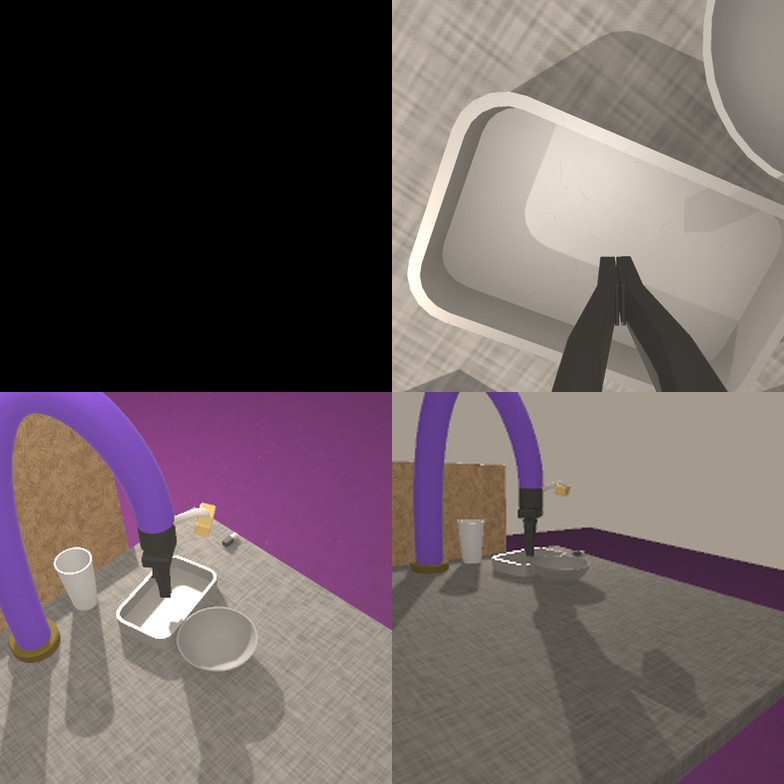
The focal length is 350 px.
### What's the camera depth reading for the tray near (587, 203)? Answer in a sentence.
Looking through the camera, the tray near (587, 203) is about 7.6 in away.

### What's the camera-distance offset of the point at (441, 356) beyond the bowl near (783, 86)? Answer in a sentence.
The depth gap between the bowl near (783, 86) and the farther point at (441, 356) is 1.5 in.

### The point at (454, 224) — depth? Answer in a sentence.
Measured from the camera, the point at (454, 224) is 7.6 in away.

